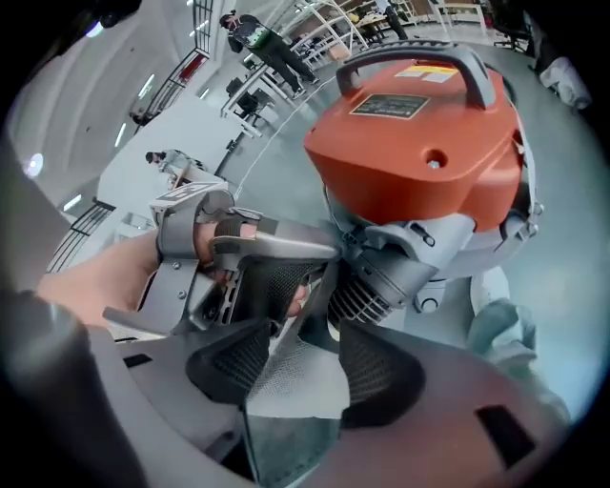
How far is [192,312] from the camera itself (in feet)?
0.270

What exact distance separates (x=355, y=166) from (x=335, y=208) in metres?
0.118

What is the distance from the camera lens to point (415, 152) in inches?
2.36

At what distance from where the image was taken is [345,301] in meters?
0.127

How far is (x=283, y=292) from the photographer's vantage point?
0.434ft

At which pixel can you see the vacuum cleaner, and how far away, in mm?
(418, 143), 59 mm

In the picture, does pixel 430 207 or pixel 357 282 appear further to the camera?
pixel 357 282

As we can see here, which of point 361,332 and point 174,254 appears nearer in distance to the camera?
point 361,332

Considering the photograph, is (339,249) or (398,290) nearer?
(398,290)

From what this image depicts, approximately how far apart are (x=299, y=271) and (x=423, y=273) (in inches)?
4.07

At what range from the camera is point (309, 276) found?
0.459 ft

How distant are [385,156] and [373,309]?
0.351 ft

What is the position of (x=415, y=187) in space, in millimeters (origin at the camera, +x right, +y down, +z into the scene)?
(59, -32, 64)

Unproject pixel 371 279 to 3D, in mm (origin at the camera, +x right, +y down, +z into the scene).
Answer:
(50, 25, 102)

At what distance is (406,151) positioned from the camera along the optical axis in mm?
63

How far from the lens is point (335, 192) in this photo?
138 millimetres

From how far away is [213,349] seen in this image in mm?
36

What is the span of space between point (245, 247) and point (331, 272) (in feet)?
0.271

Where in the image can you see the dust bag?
(296, 372)
